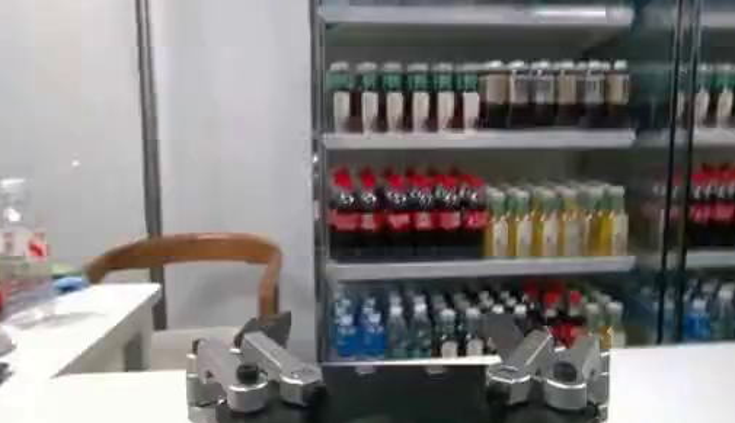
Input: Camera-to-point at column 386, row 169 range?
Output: ~1.57m
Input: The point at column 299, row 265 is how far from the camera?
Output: ~1.88m
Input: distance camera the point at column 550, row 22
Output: ~1.35m
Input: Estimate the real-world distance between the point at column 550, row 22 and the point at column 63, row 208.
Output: ~1.81m
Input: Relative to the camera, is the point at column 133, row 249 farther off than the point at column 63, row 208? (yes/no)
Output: no
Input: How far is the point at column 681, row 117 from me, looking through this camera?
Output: ~1.25m
